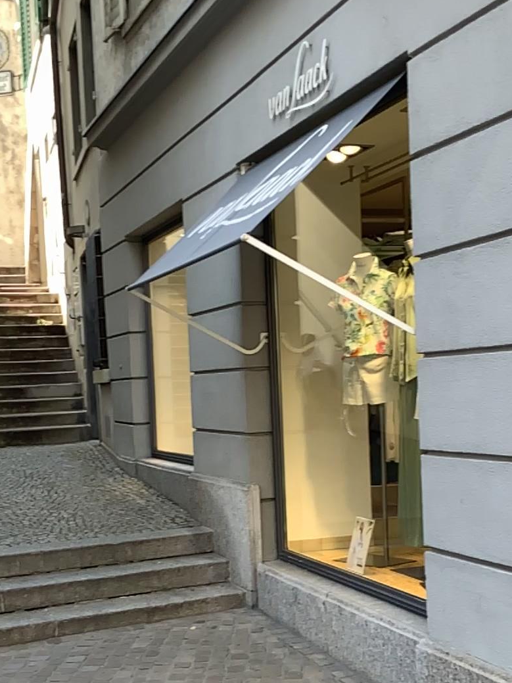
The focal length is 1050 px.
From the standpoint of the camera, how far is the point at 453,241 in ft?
13.4

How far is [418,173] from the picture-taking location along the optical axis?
14.1 feet

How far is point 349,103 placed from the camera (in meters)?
5.02

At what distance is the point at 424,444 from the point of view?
430 cm

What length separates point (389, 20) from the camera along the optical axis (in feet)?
14.9

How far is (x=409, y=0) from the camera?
4374 mm
